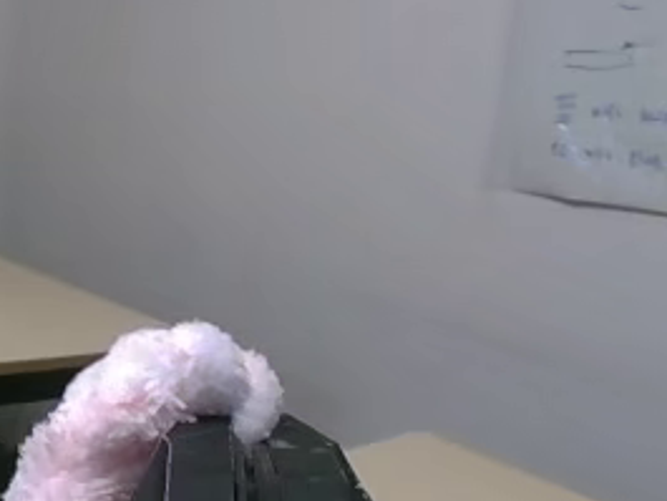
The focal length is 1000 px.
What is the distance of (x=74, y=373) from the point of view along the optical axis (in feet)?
4.384

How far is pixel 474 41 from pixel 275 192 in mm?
441

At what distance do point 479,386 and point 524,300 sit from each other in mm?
148

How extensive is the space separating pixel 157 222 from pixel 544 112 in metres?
0.849

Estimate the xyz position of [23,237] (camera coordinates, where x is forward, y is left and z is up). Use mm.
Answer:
(2290, 729, 35)

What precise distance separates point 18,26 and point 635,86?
1442 mm

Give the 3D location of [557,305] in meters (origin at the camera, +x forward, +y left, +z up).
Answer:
(1.421, -0.296, -0.079)

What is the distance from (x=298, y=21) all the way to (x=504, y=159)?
1.509 feet

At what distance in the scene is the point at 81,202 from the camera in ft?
7.004

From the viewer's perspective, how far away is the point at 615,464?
4.531 feet

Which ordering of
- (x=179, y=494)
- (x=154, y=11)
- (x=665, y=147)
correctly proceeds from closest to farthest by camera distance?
(x=179, y=494), (x=665, y=147), (x=154, y=11)

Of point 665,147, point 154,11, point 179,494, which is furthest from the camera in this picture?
point 154,11

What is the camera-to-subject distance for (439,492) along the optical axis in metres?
1.030

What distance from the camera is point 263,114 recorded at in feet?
5.786

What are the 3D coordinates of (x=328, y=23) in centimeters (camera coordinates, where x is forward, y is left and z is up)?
(165.7, 1.3, 35.8)

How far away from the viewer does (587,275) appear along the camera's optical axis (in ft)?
4.566

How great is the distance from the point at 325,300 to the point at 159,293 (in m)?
0.439

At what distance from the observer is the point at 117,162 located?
2045 millimetres

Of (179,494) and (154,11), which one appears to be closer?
(179,494)

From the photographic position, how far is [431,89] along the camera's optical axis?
153.8 cm

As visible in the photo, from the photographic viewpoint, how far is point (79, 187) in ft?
6.987

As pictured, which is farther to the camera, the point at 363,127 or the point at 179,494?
the point at 363,127

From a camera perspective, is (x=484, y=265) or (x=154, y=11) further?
(x=154, y=11)
